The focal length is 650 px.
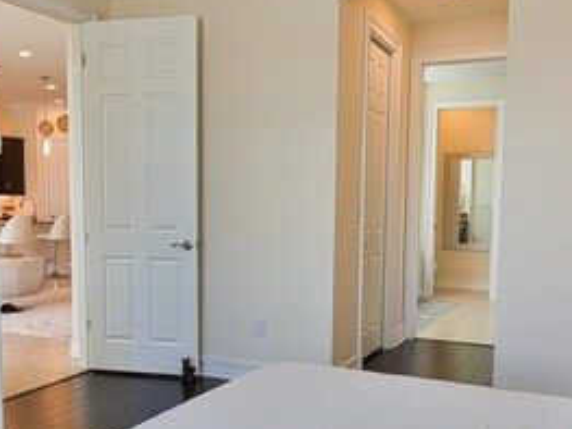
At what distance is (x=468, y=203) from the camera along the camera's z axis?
8.95m

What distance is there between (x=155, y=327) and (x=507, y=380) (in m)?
2.26

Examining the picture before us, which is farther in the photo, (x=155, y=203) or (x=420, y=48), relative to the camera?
(x=420, y=48)

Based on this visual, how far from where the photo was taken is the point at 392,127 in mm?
5284

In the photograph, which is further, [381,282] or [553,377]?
[381,282]

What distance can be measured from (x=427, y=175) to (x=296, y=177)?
13.9 feet

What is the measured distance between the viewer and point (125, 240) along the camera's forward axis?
439cm

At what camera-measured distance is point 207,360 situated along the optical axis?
174 inches

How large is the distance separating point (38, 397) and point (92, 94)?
2011 millimetres

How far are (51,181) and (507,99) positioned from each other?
7.59 metres

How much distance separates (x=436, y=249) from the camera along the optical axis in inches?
351

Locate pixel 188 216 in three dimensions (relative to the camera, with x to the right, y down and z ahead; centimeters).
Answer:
(-65, 2, 424)

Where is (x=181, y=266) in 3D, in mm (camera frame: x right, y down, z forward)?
(-706, 358, 4286)

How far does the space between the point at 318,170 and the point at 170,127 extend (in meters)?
1.02

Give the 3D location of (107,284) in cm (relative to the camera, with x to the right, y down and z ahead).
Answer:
(-125, 49, 442)

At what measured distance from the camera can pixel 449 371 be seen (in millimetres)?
4740

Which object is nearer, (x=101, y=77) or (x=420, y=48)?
(x=101, y=77)

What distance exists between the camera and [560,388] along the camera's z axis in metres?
3.54

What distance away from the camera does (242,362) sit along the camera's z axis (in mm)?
4338

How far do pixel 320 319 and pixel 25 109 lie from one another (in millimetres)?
7318

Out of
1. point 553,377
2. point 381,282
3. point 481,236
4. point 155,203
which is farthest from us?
point 481,236

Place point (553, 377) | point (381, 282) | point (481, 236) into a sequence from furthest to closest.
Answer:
point (481, 236)
point (381, 282)
point (553, 377)

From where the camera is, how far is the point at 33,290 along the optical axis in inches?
271
